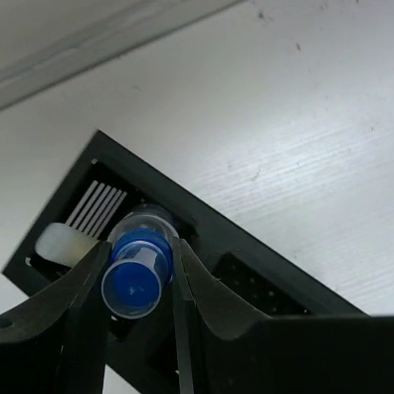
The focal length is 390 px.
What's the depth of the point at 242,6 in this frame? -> About 36.7 cm.
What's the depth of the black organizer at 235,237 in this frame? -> About 21.3 cm.
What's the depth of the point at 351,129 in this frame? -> About 34.3 cm.
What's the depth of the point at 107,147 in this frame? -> About 22.7 cm.
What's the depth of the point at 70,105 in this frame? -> About 37.4 cm.
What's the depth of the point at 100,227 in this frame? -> About 24.5 cm.
